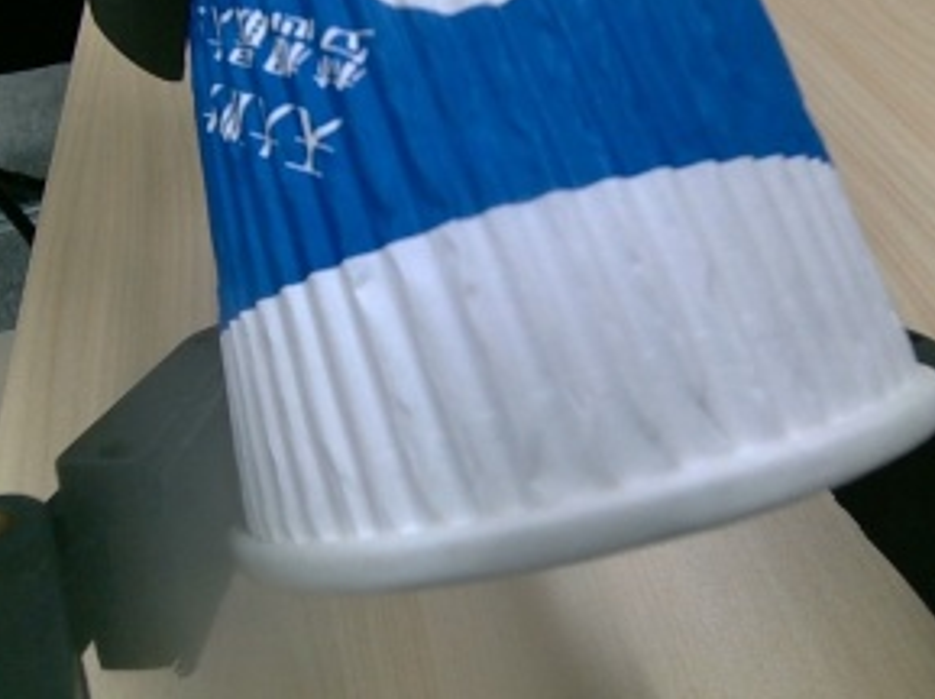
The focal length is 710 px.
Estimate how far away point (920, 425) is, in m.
0.061
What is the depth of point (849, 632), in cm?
15.2
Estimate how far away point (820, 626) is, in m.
0.153
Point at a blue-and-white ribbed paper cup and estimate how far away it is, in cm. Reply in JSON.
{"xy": [564, 344], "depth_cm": 5.4}
